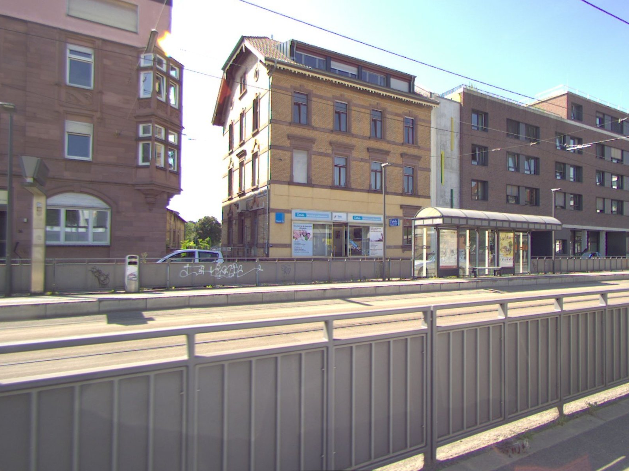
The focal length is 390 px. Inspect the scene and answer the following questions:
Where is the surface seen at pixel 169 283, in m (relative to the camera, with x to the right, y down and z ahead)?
(-4.47, 1.45, 12.32)

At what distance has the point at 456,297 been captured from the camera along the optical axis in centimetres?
1187

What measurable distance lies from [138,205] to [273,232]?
24.9 ft

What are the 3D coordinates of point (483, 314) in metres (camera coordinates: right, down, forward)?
(3.95, 1.78, 8.78)

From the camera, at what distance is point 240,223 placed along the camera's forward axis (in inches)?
1190

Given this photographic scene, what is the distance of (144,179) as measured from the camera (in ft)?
67.0

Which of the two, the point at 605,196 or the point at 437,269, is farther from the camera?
the point at 605,196

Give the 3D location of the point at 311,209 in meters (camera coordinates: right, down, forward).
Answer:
(-0.15, -1.61, 25.51)

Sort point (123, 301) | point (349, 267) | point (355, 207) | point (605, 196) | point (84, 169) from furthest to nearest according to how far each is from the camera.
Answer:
point (605, 196) → point (355, 207) → point (84, 169) → point (349, 267) → point (123, 301)

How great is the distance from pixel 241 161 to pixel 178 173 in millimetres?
7783

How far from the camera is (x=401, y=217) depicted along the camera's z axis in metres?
28.9

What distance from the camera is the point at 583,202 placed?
4006 centimetres

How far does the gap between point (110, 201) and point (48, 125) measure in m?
4.14

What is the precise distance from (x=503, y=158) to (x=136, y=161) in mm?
29611

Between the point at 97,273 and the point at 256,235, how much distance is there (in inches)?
577

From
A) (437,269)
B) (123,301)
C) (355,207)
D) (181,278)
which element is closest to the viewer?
(123,301)

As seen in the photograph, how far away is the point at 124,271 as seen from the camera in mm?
11266

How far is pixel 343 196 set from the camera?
26.6 metres

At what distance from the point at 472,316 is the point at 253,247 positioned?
65.7 feet

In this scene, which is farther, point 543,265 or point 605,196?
point 605,196

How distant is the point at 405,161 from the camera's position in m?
29.2

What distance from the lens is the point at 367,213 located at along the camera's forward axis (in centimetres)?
2746

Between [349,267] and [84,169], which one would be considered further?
[84,169]
